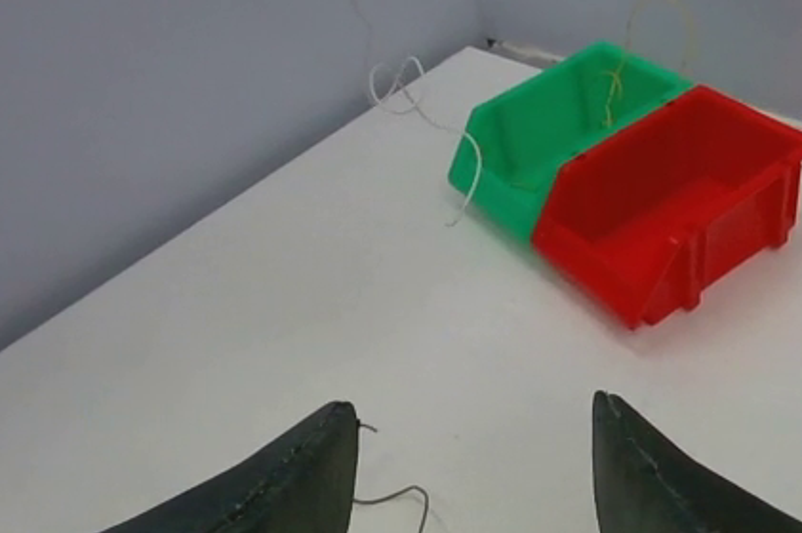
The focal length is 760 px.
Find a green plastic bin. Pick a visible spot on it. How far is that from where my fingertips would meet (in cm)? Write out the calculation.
Where the fingertips would meet: pixel (472, 415), depth ≈ 14.9 cm
Green plastic bin: pixel (547, 120), depth ≈ 66.5 cm
Forward = object depth − fingertip depth = 66.5 − 14.9 = 51.6 cm
Right of the fingertips ≈ 4.8 cm
Down from the fingertips ≈ -19.3 cm
Distance = √(forward² + right² + down²) = √(51.6² + 4.8² + (-19.3)²) = 55.3 cm
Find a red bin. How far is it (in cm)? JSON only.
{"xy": [688, 189], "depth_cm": 61.6}
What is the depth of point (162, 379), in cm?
58.6
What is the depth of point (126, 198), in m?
0.705
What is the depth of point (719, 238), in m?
0.510
